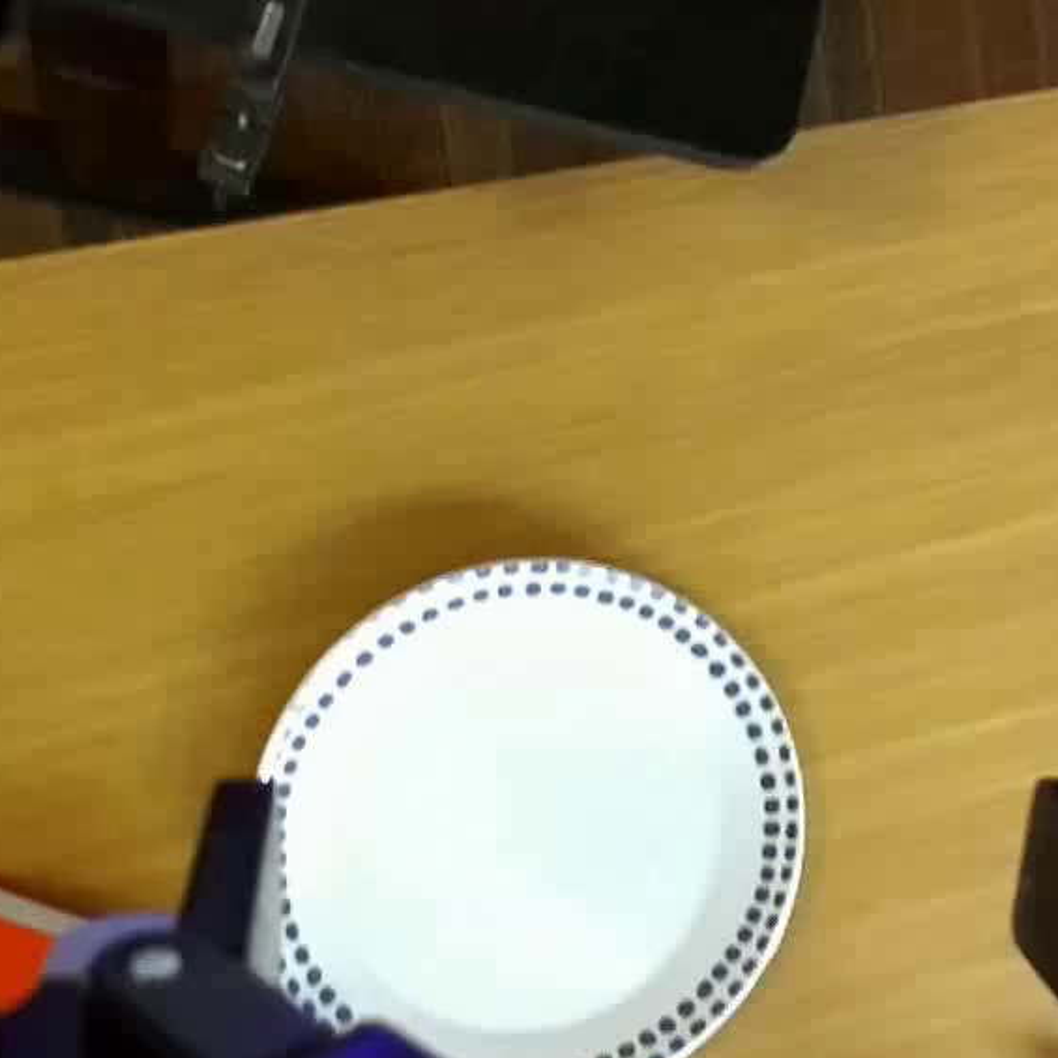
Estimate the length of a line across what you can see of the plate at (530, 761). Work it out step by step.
Physical size ≈ 26.5 cm
Edges: (284, 712), (782, 932)
Apparent size = √((782 - 284)² + (932 - 712)²) = 544 px
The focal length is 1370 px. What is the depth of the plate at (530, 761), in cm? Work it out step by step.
Distance from the camera = focal length · physical size / apparent size = 1370 · 26.5 / 544 = 66.7 cm
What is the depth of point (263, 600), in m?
0.614
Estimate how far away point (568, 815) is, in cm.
64.9
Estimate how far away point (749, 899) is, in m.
0.660
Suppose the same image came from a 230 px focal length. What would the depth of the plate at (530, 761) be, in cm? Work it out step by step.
Distance from the camera = focal length · physical size / apparent size = 230 · 26.5 / 544 = 11.2 cm
